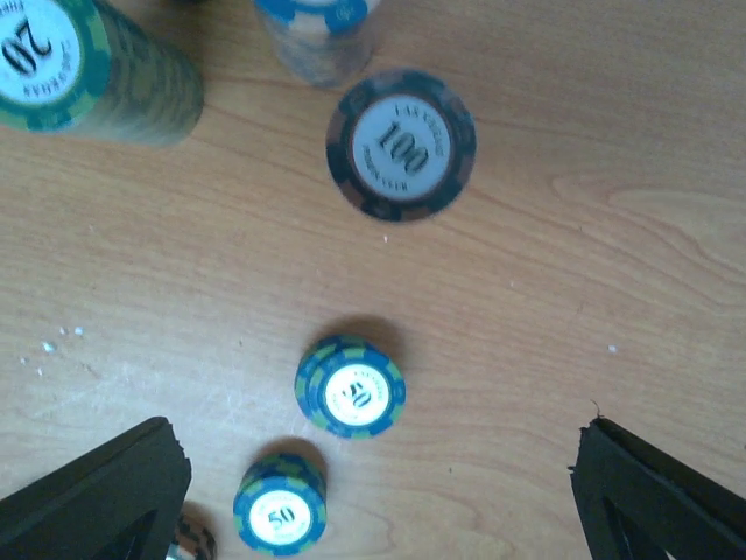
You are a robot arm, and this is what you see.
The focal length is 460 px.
In the wrist camera view, aligning the jaws with the token located at (400, 134) takes a move of 5 mm right and 54 mm up.
